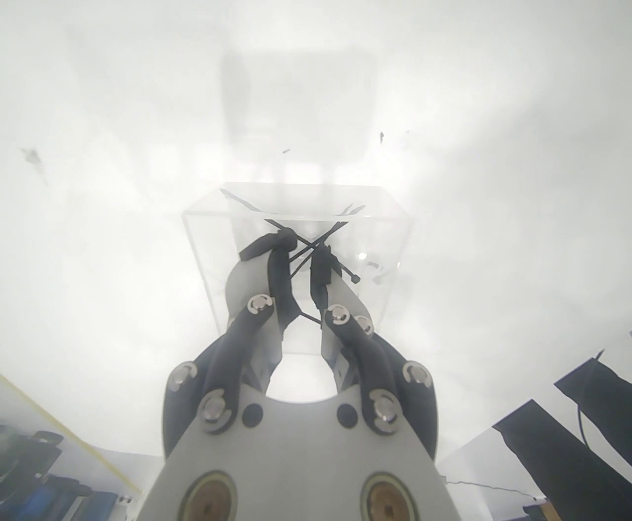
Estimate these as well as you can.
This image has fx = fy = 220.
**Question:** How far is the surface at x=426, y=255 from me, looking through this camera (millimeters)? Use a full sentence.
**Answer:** The surface at x=426, y=255 is at a depth of 145 millimeters.

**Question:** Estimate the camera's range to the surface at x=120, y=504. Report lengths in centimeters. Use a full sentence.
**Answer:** The camera sees the surface at x=120, y=504 at a depth of 406.1 centimeters.

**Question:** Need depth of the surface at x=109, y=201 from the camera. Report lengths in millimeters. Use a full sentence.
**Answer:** In this image, the depth of the surface at x=109, y=201 is roughly 137 millimeters.

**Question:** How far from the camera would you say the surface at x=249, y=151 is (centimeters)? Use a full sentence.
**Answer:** The z-distance from the camera to the surface at x=249, y=151 is 11.7 centimeters.

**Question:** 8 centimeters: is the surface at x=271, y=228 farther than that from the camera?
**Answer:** yes

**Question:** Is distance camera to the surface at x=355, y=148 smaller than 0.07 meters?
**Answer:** no

